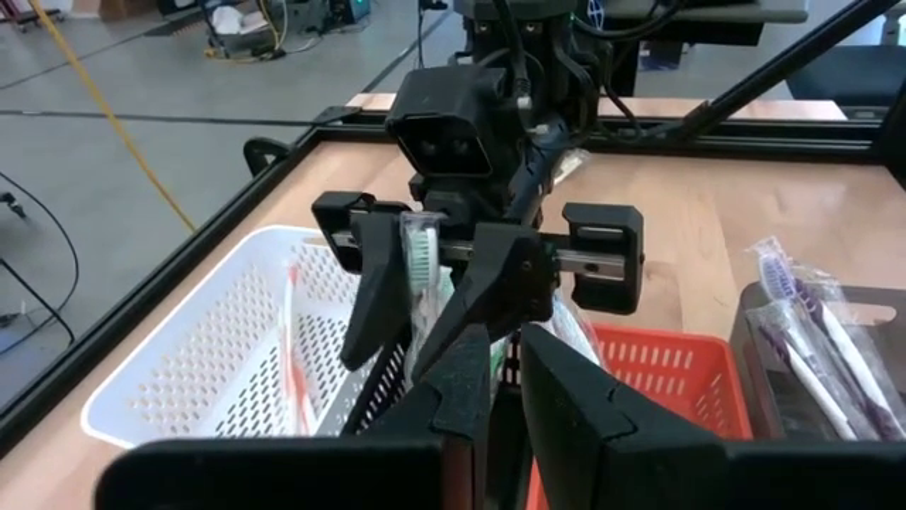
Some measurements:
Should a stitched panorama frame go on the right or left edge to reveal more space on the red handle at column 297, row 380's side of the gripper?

left

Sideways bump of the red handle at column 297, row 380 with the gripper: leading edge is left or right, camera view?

left

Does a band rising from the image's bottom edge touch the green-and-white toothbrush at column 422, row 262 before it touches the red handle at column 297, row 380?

no

